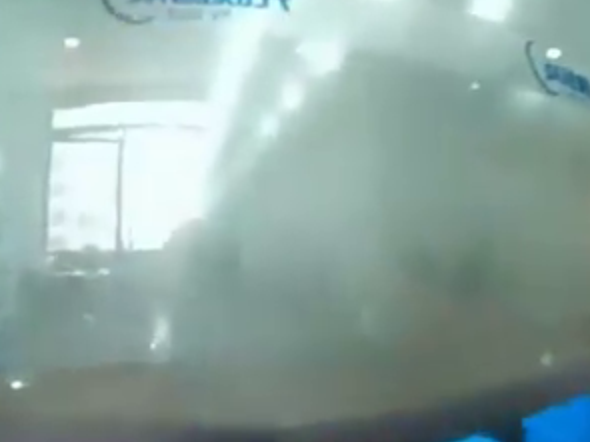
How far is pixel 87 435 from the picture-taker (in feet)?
1.30

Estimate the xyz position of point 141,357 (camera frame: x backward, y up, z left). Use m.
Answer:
(-0.444, -0.151, 0.177)

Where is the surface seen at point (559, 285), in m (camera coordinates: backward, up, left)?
(-0.597, -0.089, -0.435)

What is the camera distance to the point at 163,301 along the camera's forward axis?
45.4 centimetres

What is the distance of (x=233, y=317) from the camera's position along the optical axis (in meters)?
0.47

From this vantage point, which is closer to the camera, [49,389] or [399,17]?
[49,389]

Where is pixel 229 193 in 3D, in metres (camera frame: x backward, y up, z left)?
(-0.477, 0.033, 0.074)

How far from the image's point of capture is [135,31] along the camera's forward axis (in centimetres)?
46.3

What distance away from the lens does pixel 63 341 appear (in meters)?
0.42

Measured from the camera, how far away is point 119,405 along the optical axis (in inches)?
17.05

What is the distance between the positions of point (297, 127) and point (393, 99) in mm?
137

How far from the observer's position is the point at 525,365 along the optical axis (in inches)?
22.58

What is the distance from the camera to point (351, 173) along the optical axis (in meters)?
0.51

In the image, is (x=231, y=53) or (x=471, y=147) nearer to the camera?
(x=231, y=53)

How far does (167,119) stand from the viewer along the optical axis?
1.530ft

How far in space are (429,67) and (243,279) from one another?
382 mm

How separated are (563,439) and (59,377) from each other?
0.54m

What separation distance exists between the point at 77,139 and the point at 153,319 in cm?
22.9

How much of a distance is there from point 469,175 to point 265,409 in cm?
41.2

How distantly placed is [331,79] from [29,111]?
1.221 feet
